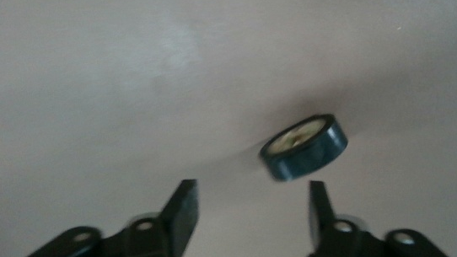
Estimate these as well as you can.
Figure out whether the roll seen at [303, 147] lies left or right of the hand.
Right.
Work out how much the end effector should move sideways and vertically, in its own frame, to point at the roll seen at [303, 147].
Right 29 mm / up 25 mm.
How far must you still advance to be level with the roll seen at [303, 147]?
30 mm.
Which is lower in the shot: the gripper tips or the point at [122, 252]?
The point at [122, 252].
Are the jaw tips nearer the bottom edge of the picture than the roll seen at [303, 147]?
Yes.
